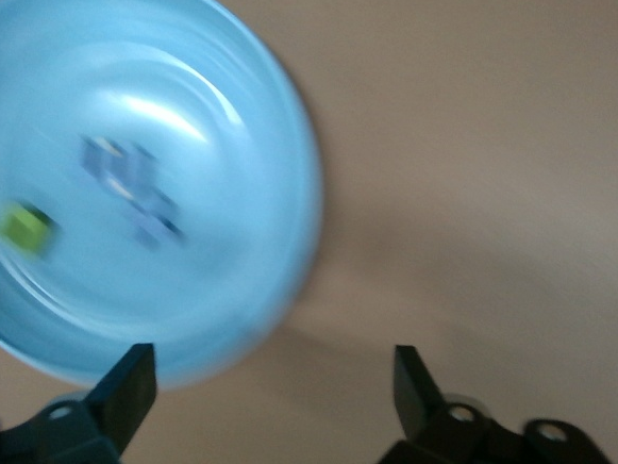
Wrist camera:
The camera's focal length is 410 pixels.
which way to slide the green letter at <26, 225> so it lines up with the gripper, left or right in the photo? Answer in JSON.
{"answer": "right"}
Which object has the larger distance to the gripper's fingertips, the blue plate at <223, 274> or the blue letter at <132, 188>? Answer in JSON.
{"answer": "blue letter"}
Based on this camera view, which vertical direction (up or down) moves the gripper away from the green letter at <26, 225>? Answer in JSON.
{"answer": "down"}
